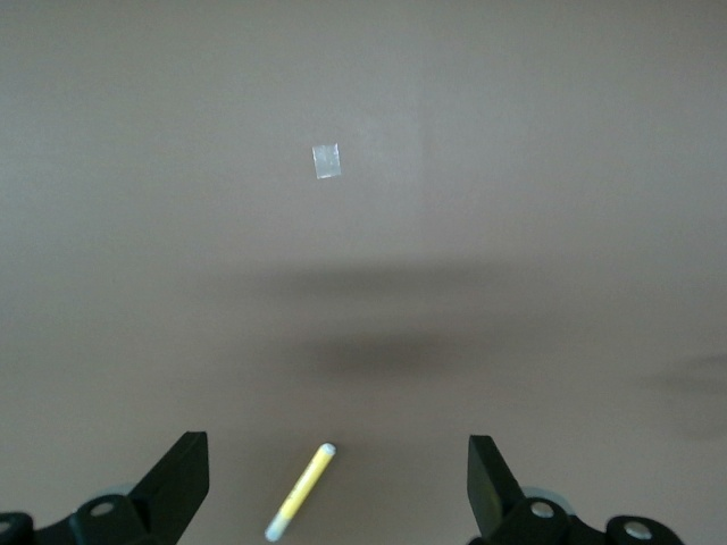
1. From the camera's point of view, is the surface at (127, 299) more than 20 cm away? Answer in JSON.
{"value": true}
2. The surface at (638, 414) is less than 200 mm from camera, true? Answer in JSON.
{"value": false}
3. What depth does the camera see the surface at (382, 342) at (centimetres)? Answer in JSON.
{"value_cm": 45.5}
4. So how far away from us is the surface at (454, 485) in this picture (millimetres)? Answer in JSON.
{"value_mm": 483}
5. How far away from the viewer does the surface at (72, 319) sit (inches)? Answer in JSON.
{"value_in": 18.3}
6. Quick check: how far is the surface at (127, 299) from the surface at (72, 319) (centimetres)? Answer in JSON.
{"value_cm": 6.8}
